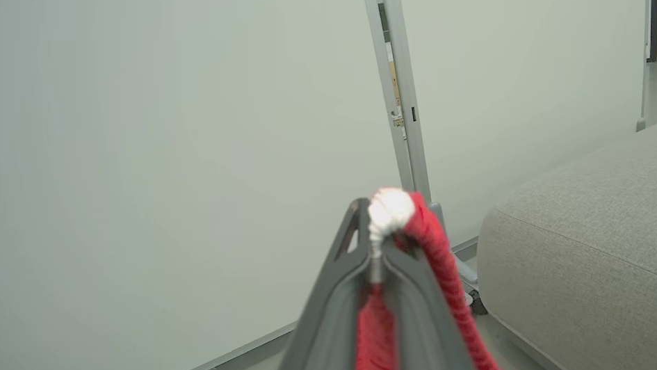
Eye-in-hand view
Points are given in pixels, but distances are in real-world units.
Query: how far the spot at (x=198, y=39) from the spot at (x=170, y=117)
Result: 15.0 centimetres
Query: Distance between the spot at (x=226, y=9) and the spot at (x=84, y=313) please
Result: 63.1 centimetres
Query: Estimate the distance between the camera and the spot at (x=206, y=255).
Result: 72.6 centimetres
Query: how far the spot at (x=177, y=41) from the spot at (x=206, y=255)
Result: 41.2 centimetres
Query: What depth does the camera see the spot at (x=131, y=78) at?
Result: 61.9 centimetres
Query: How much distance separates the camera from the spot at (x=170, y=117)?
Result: 65.2 centimetres
